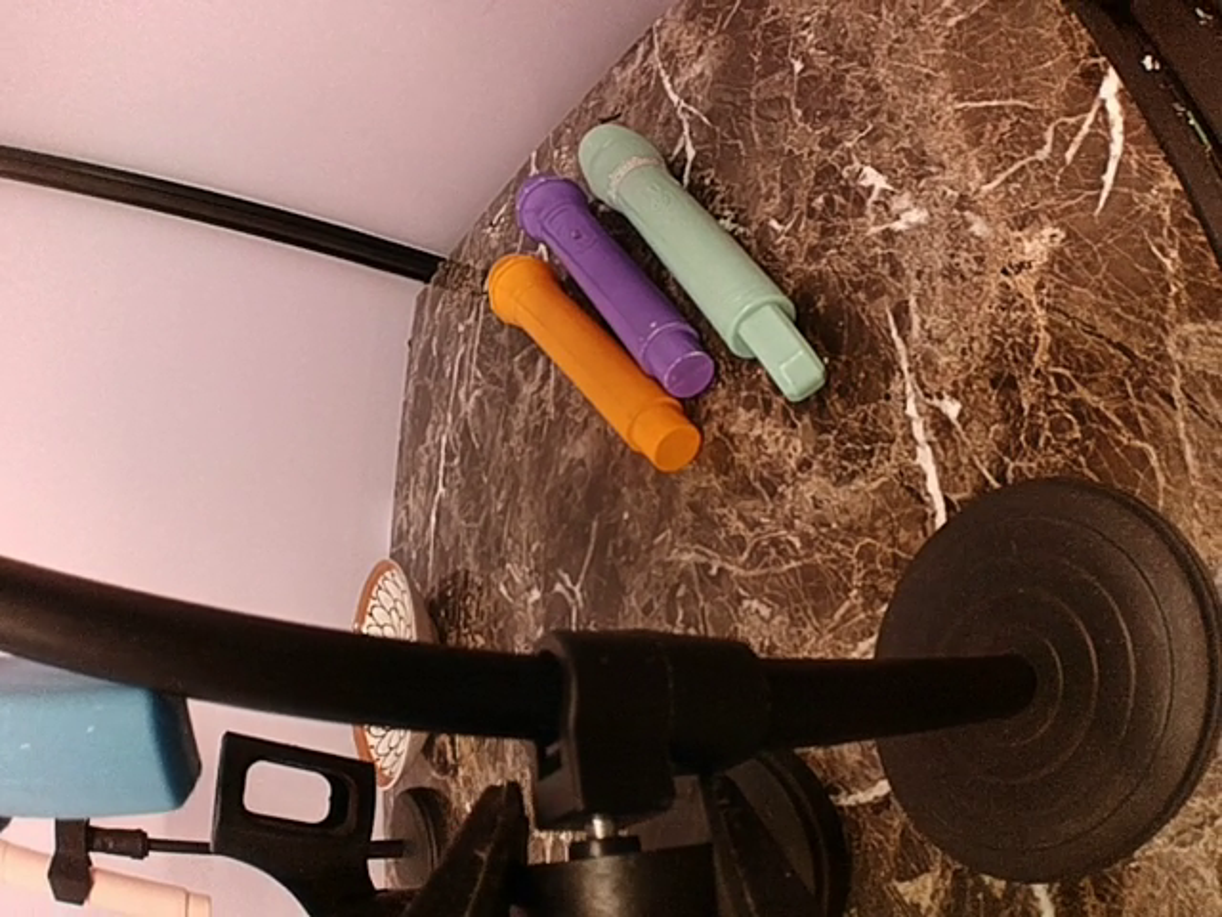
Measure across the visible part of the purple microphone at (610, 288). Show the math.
True size ≈ 3.0 cm
Endpoints: (594, 303), (637, 266)
Size in pixels = √((637 − 594)² + (303 − 266)²) = 57 px
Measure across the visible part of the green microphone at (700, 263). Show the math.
True size ≈ 3.1 cm
Endpoints: (679, 282), (731, 236)
Size in pixels = √((731 − 679)² + (282 − 236)²) = 69 px
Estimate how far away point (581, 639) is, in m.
0.084
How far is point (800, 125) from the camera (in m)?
0.273
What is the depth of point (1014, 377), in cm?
17.7
